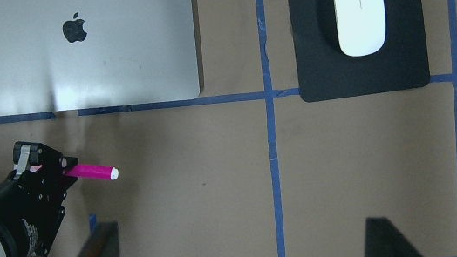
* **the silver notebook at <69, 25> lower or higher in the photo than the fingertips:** higher
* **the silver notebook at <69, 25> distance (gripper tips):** 41.5 centimetres
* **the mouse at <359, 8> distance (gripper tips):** 39.2 centimetres
